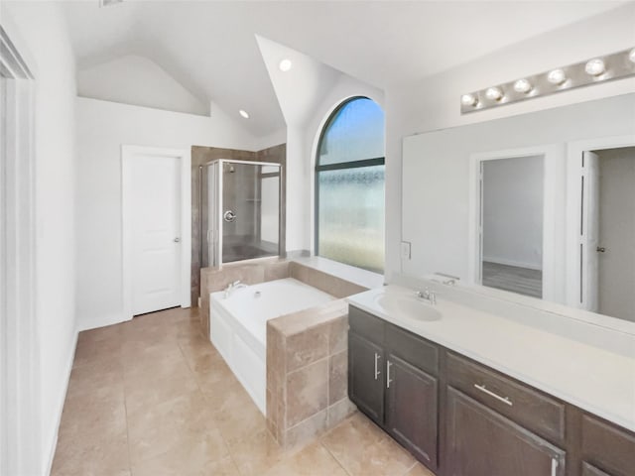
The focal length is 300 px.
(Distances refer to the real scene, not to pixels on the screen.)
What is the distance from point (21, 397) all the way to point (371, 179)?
2.91 metres

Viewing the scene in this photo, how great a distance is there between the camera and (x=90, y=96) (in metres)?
3.50

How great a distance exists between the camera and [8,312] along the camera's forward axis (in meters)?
1.20

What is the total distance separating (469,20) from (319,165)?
7.71ft

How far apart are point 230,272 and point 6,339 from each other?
2.14m

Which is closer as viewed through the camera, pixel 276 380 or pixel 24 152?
pixel 24 152

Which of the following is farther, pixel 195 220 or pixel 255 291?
pixel 195 220

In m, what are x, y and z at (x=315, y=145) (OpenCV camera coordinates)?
(-0.03, -1.17, 3.75)

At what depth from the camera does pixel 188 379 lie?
2457 millimetres

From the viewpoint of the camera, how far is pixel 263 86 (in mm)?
3174

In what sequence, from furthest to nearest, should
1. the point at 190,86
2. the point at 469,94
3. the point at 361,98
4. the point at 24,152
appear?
1. the point at 190,86
2. the point at 361,98
3. the point at 469,94
4. the point at 24,152

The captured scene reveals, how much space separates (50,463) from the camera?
1.63 metres

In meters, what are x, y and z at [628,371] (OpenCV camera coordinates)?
(1.19, 0.51, 1.15)

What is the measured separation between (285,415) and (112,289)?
2.90 metres

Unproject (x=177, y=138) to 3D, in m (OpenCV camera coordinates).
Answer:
(-1.81, -1.28, 3.85)

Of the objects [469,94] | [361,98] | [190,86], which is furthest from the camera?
[190,86]

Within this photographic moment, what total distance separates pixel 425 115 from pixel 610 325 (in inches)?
63.8

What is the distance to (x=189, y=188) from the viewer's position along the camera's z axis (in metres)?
3.93

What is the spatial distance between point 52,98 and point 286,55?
1.88 meters

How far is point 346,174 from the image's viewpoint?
3.43m

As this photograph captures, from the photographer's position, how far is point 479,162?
1.86m

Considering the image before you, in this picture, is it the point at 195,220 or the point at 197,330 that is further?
the point at 195,220

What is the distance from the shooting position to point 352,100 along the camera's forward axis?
10.8ft
